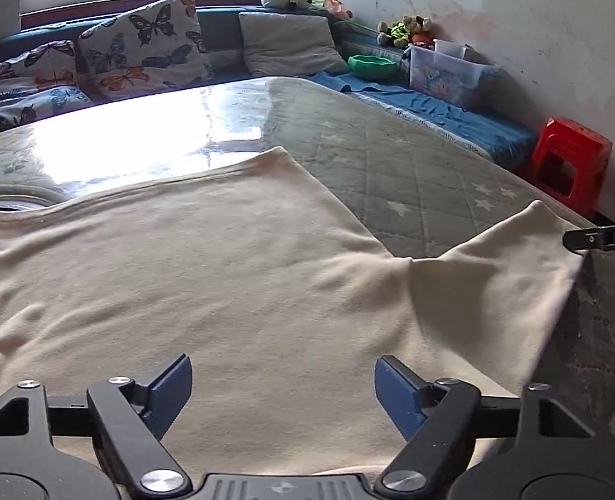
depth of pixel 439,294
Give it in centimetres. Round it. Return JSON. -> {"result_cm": 26}
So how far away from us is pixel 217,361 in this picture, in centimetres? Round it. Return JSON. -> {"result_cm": 20}
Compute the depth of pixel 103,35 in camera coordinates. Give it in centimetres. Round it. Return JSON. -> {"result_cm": 156}
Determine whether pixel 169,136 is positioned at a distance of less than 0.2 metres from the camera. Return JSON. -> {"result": false}
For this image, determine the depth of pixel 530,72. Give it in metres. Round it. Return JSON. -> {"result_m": 1.74}
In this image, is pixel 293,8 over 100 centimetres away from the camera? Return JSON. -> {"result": true}
